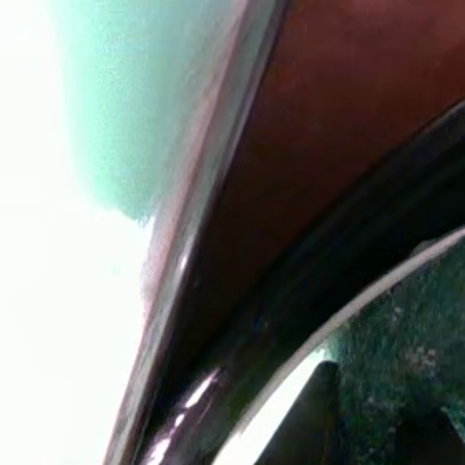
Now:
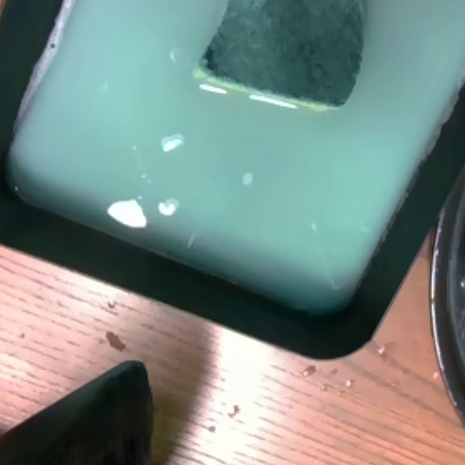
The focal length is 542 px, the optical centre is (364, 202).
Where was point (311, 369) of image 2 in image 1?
out of view
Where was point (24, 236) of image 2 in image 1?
out of view
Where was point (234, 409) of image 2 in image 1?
out of view
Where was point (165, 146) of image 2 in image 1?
out of view
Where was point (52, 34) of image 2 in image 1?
out of view
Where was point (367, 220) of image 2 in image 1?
out of view
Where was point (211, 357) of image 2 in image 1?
out of view
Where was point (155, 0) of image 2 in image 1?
out of view
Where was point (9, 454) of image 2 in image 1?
on the gripper
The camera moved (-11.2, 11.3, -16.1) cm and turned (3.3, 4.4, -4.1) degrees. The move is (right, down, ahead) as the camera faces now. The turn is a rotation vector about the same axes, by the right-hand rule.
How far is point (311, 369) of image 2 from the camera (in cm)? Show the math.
Match in image 1: out of view, so can't triangulate
Depth: about 29.7 cm
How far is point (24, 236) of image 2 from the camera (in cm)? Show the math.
Match in image 1: out of view, so can't triangulate
Depth: about 22.0 cm
